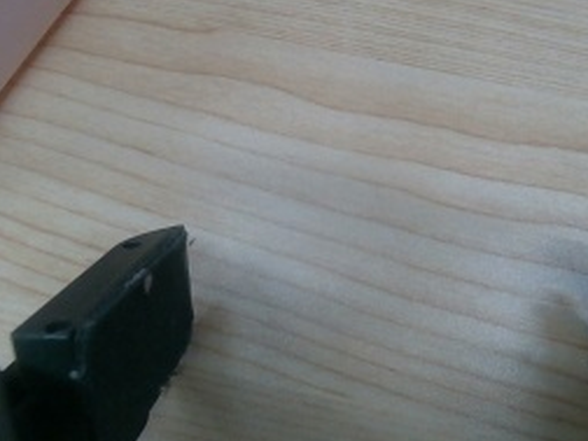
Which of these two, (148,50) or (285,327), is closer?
(285,327)

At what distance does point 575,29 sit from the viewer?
0.147m

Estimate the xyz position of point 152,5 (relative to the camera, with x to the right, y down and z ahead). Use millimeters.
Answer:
(-45, -69, 169)

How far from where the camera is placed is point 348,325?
12.4cm

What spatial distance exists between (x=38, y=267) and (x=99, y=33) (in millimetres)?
76

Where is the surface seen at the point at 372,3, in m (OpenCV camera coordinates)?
(0.025, -0.068, 0.159)

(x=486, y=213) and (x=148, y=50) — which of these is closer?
(x=486, y=213)

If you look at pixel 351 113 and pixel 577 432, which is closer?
pixel 577 432

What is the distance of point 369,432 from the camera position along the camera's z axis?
11.5 cm

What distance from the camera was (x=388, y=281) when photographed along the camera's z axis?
4.97 inches

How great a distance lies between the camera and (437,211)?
0.131m

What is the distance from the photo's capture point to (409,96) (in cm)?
14.5

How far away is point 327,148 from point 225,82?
38 millimetres

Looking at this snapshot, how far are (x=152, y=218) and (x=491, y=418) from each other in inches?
3.95

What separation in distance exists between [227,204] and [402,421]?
0.234ft

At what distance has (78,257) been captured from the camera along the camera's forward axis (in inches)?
5.60

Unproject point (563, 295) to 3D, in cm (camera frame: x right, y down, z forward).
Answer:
(6.7, 1.8, 11.9)

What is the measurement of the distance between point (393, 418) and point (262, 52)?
0.363 ft

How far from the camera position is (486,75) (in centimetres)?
14.4

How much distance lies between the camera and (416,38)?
152 millimetres

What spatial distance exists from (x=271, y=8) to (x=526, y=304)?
11.7cm
